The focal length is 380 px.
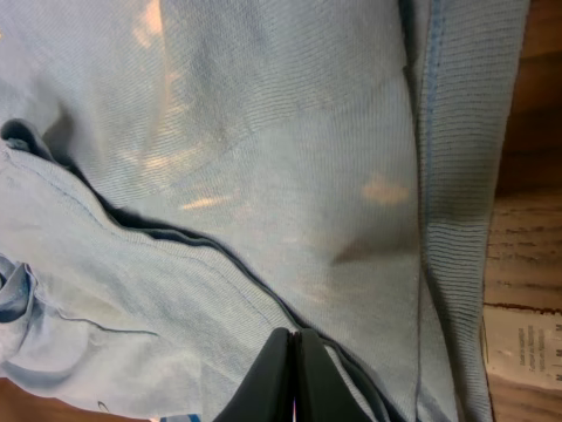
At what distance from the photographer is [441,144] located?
0.087 metres

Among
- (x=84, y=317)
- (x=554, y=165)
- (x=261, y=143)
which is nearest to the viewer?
(x=554, y=165)

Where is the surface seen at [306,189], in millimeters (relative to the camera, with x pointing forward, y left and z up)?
(103, -7, 6)

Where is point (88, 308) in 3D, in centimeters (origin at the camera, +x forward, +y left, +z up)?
(19.7, 9.8, -5.0)

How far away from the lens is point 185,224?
0.134 meters

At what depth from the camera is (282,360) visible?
2.91 inches

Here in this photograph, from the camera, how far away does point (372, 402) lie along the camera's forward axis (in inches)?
5.06

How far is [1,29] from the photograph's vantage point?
0.134 m

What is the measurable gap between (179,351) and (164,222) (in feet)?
0.241

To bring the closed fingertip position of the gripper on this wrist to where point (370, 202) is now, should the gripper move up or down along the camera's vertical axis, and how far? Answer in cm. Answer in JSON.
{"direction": "up", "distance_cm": 3.7}

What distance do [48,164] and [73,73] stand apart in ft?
0.131

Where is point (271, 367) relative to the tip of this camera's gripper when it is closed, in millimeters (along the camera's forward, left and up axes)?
(-24, 5, 5)

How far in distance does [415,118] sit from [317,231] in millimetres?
40

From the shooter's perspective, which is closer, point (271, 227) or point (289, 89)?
point (289, 89)

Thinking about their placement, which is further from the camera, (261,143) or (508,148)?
(261,143)

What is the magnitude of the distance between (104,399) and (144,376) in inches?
2.23

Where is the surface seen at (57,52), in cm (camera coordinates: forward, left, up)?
(12.5, 7.3, 5.2)

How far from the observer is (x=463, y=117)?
3.25 inches

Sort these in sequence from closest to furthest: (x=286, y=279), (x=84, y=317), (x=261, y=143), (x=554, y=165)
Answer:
(x=554, y=165) < (x=261, y=143) < (x=286, y=279) < (x=84, y=317)

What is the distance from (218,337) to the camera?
152 mm

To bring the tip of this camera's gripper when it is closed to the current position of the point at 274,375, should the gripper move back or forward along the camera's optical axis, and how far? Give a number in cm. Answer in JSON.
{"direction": "back", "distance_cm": 2.7}

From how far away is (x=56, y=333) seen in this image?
9.06 inches

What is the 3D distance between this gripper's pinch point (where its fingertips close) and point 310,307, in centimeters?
2.8

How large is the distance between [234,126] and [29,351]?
0.248 m

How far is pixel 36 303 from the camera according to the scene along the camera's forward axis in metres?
0.224

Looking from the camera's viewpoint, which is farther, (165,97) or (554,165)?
(165,97)

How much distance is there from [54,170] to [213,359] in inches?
3.81
